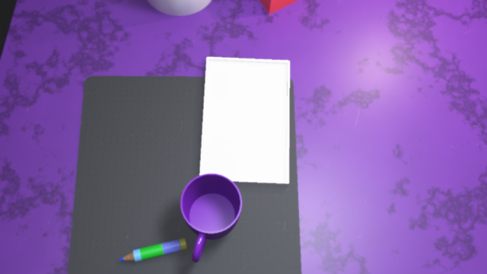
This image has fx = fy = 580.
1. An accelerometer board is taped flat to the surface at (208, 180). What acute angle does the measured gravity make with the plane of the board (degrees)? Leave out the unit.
2
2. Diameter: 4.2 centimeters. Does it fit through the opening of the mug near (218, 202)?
Yes
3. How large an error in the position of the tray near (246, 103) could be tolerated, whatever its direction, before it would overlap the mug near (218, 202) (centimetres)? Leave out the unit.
1.6
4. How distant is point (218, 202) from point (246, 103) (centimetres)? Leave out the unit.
17.0
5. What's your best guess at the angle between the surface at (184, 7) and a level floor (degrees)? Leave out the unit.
78
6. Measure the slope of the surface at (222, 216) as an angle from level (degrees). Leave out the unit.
0
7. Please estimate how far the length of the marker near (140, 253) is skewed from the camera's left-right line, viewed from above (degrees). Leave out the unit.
14
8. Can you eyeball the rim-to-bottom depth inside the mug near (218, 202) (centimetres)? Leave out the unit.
8.9
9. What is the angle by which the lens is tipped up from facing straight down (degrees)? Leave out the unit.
19
